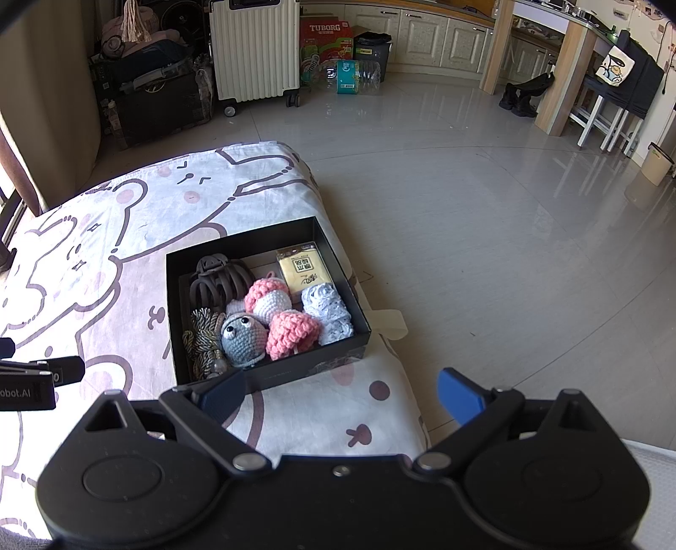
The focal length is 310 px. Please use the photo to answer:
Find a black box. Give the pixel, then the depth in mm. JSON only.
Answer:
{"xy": [271, 374], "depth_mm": 301}

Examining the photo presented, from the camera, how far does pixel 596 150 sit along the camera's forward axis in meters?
1.336

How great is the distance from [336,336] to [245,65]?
3.956 ft

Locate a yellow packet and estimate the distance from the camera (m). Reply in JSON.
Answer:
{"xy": [303, 271], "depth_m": 0.395}

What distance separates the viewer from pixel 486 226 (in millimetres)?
782

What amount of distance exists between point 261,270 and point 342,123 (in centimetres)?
91.2

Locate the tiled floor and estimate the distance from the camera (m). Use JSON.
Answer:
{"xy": [485, 236], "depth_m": 0.759}

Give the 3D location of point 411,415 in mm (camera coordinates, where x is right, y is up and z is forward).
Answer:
(79, -143, 346)

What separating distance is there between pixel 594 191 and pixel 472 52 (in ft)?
4.501

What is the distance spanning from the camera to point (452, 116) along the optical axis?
123.5cm

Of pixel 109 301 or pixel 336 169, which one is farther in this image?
pixel 336 169

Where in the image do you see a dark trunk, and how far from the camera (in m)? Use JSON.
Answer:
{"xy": [156, 97], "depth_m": 0.871}

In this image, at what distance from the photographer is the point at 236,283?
360 millimetres

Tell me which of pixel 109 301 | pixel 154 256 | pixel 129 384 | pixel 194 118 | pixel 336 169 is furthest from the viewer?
pixel 194 118

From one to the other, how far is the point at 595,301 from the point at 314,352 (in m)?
0.804

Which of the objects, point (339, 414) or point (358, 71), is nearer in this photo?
point (339, 414)

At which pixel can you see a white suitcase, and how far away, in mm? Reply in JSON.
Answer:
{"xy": [253, 50], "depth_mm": 920}

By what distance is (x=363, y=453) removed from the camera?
304 millimetres

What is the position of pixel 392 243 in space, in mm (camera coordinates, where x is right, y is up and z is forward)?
(112, 115, 716)

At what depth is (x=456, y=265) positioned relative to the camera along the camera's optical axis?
69.3 cm

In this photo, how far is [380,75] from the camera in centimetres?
124.5

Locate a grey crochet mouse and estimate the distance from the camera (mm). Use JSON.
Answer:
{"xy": [243, 336], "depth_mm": 313}

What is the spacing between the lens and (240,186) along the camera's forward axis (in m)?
0.537
